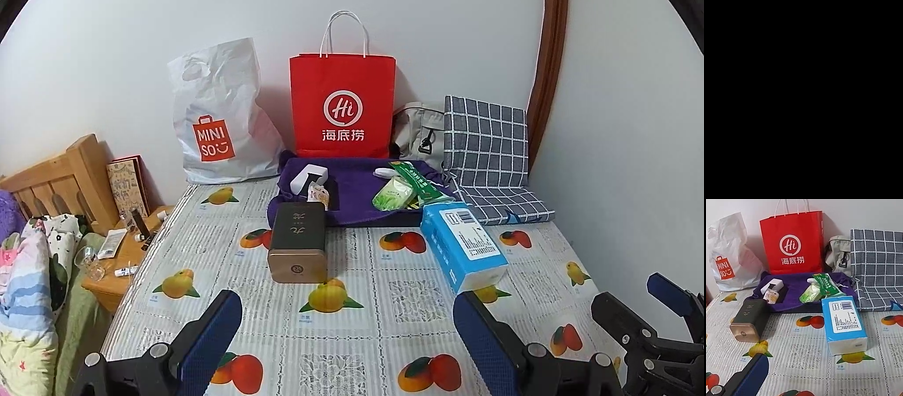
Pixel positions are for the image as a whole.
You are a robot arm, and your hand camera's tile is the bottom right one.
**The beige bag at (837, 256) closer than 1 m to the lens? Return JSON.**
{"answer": true}

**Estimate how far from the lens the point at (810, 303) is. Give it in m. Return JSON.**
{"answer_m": 0.480}

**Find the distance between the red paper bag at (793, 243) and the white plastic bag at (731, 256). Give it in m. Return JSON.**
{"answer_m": 0.248}

